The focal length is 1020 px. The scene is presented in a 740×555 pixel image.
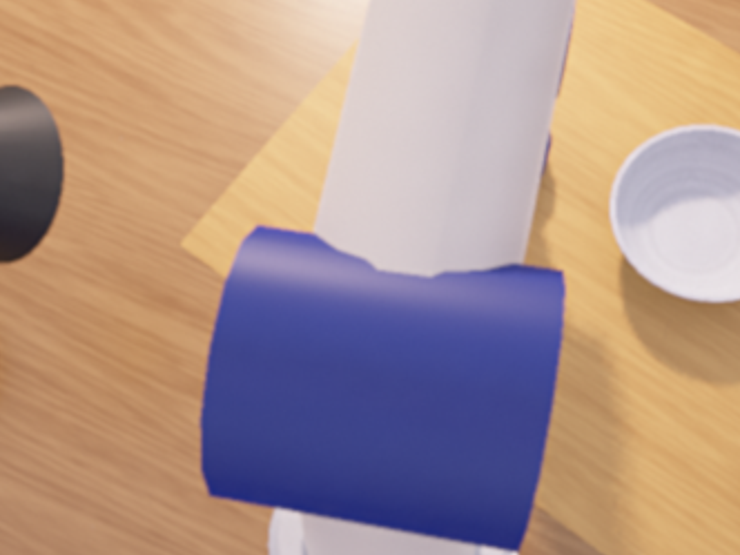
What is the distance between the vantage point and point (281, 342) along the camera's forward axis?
0.209 metres

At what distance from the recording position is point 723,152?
2.711 feet

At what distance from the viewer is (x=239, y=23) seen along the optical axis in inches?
36.12

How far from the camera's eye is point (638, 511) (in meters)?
0.748

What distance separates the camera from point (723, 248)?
32.21 inches

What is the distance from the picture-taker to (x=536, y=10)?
0.240 m

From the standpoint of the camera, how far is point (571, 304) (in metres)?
0.810

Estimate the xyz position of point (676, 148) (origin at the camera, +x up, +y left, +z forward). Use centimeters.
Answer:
(10.0, -24.1, 82.7)

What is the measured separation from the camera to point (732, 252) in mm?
816

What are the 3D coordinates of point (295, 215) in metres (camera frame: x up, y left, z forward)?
(0.051, 0.062, 0.846)

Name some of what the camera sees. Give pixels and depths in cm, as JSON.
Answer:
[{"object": "bowl", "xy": [707, 212], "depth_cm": 83.0}]
